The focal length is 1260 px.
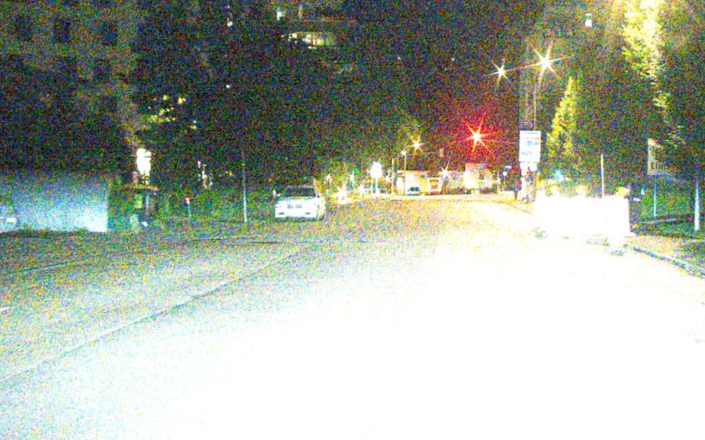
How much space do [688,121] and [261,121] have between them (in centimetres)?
2675

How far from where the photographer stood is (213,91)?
5564 cm

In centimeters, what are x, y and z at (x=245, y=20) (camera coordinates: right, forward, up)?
(-482, 5744, 864)

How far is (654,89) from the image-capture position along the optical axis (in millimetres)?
37136

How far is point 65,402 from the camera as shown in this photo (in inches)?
347

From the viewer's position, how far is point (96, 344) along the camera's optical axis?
38.4 feet

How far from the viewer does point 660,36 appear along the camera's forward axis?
107 ft

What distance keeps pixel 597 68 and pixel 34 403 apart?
51456mm

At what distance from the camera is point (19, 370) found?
1014cm

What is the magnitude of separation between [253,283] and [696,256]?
10.1 meters

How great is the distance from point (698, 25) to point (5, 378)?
2124cm

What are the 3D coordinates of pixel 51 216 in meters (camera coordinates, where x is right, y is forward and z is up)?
(-8.66, 37.29, 0.13)

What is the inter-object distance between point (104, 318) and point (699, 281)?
33.1 feet

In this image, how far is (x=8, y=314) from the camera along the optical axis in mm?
14394

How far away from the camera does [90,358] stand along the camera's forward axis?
10.9 m

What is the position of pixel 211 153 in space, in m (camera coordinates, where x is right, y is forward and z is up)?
(-5.94, 53.94, 2.68)

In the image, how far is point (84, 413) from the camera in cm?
829
